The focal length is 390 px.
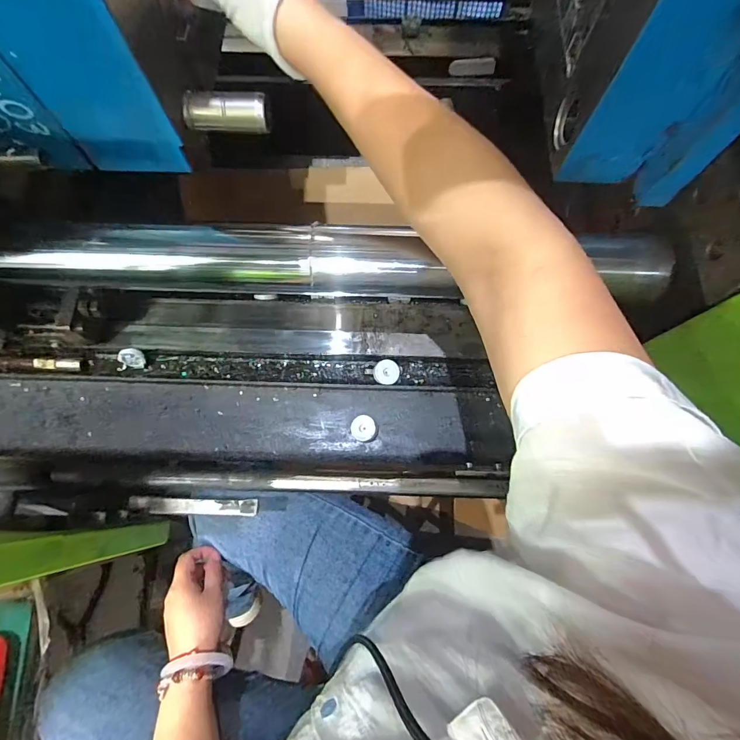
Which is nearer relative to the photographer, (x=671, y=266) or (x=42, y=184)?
(x=671, y=266)

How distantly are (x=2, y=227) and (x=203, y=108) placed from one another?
26.6 cm

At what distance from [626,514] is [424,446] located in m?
0.30

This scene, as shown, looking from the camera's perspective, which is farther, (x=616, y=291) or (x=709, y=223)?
(x=616, y=291)

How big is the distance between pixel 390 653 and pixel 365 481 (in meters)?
0.14

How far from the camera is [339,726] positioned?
9.80 inches

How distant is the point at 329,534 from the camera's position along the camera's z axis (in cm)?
47.9

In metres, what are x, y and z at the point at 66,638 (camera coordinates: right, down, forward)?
(-0.499, 0.440, 0.645)

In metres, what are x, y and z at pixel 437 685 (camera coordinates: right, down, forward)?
(0.038, 0.177, 0.220)

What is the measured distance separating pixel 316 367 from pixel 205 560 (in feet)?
0.91

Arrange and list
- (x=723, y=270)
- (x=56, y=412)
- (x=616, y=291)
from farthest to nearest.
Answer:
1. (x=56, y=412)
2. (x=616, y=291)
3. (x=723, y=270)

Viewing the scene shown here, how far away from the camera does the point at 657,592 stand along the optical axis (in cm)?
14.4

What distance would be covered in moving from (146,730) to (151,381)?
0.36m

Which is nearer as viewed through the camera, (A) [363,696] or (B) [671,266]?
(A) [363,696]

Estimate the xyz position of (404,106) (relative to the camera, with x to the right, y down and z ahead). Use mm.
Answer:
(23, -174, 260)

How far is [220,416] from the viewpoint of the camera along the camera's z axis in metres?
0.47

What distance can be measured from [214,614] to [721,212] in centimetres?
61.6

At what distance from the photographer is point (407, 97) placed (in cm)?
26.0

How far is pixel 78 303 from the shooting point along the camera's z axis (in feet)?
1.40

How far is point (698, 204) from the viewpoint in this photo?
33.5 cm

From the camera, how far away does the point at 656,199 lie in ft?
1.15

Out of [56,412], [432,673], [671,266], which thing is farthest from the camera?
[56,412]

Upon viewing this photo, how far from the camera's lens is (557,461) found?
0.648 ft
